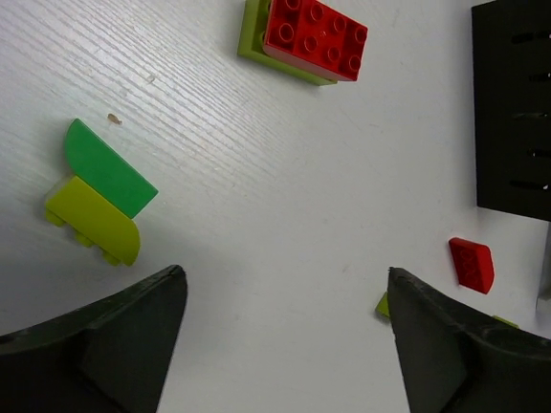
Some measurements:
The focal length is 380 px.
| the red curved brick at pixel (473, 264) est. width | 0.038 metres |
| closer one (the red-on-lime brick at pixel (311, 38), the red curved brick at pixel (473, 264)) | The red-on-lime brick |
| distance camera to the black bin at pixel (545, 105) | 0.301 metres |
